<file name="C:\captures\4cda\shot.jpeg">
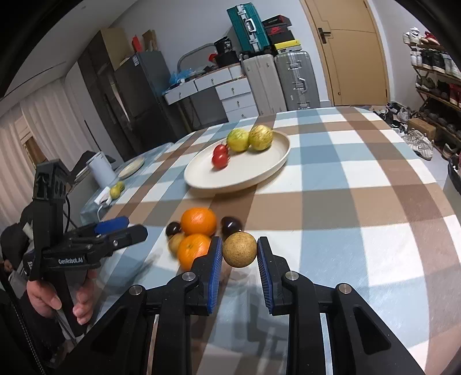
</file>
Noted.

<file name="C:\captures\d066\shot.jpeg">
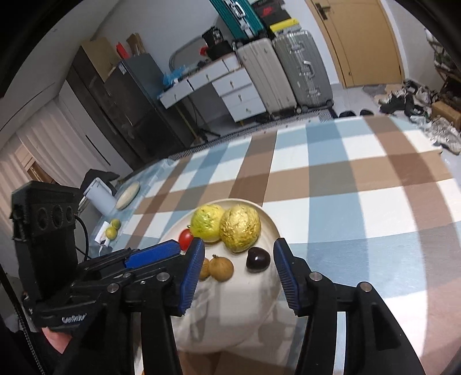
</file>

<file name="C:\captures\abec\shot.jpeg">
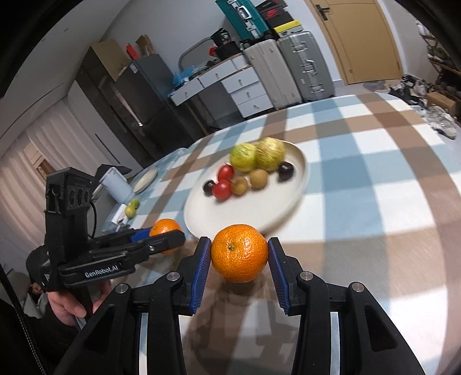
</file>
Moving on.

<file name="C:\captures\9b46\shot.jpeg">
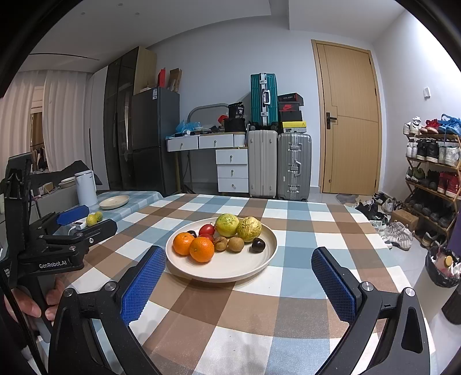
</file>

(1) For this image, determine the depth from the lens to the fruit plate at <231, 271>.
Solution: 29 cm.
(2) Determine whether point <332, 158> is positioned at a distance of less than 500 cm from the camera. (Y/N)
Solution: Y.
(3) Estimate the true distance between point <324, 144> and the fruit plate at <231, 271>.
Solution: 255 cm.
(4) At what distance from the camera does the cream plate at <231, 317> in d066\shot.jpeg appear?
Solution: 18 cm.
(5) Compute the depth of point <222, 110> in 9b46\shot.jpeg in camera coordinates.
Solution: 243 cm.
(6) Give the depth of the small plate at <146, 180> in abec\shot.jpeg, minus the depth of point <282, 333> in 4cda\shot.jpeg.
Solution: 91 cm.
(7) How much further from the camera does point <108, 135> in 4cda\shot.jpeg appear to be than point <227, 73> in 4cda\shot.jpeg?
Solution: 94 cm.
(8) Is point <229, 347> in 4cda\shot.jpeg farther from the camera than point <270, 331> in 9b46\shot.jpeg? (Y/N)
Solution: N.
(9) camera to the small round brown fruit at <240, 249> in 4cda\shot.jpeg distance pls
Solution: 12 cm.
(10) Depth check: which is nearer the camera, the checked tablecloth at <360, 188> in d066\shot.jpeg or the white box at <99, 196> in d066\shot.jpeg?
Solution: The checked tablecloth.
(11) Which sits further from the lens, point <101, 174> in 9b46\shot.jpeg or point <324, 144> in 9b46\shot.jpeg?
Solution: Point <101, 174> in 9b46\shot.jpeg.
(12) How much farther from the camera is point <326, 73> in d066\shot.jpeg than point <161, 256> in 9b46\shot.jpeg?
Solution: 109 cm.
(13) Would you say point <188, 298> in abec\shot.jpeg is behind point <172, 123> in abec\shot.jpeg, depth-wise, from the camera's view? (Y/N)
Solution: N.
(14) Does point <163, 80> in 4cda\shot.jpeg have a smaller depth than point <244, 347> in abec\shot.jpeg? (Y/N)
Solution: N.
